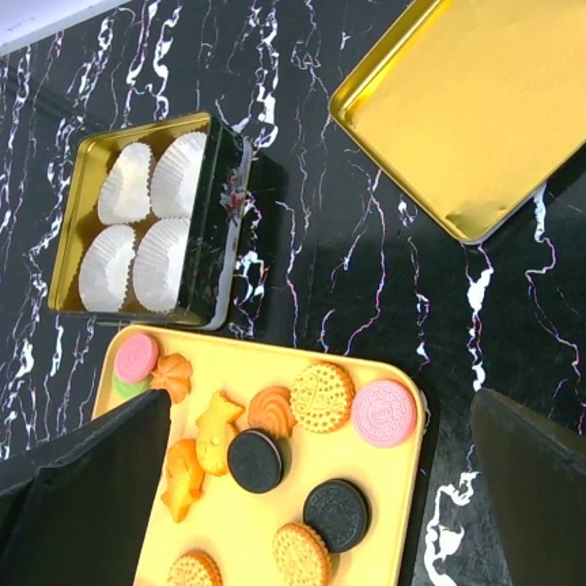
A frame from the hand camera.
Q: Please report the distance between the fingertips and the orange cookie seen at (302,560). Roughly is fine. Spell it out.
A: Nine inches.
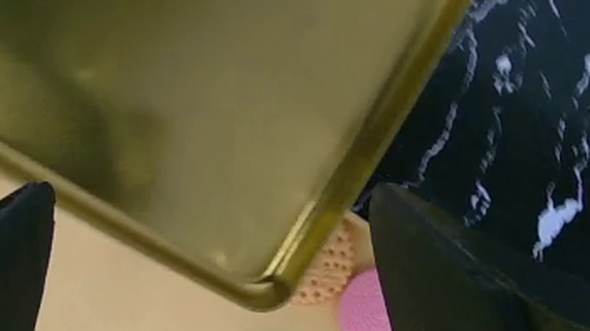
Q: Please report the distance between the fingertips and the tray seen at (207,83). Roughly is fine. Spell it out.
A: Four inches.
